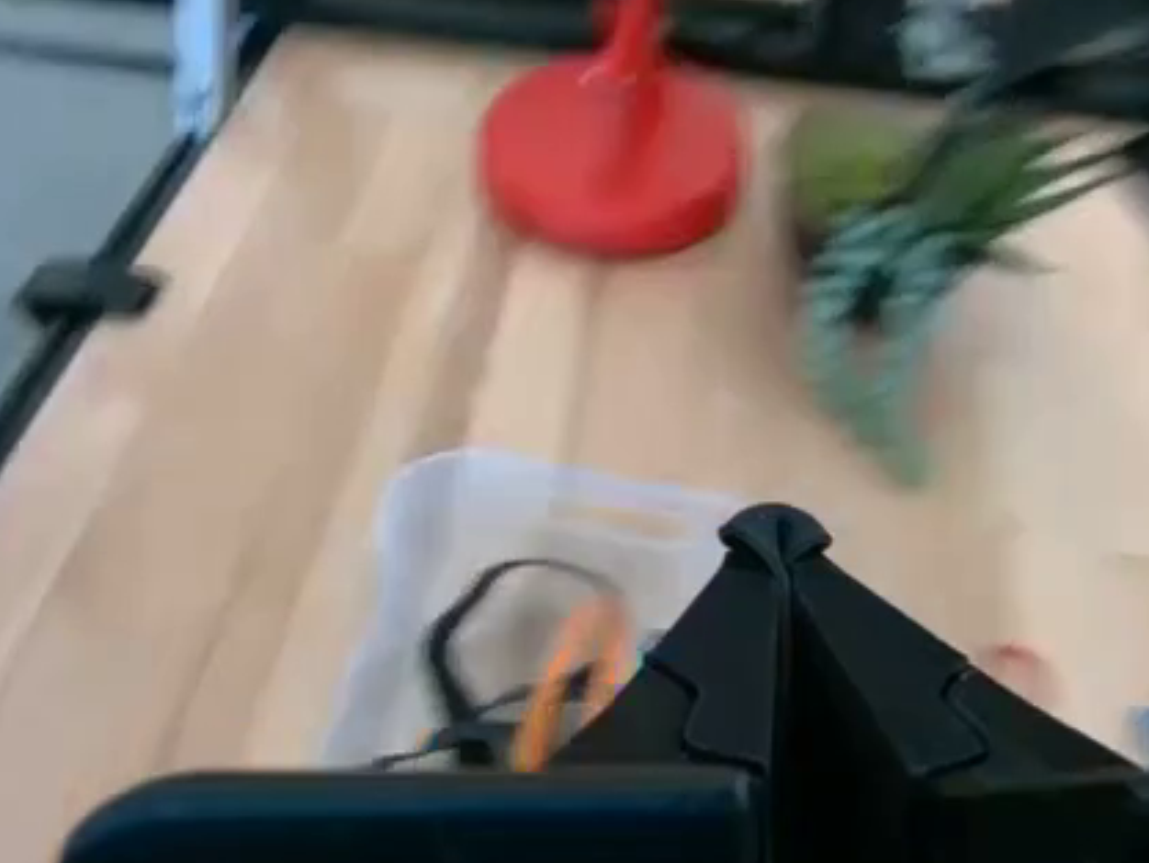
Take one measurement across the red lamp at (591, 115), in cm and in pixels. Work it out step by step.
Actual span ~ 13.2 cm
Endpoints: (479, 152), (702, 80)
Span in pixels = sqrt((702 - 479)**2 + (152 - 80)**2) = 234 px
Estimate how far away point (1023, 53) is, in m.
0.187
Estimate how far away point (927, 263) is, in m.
0.380
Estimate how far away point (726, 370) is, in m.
0.418
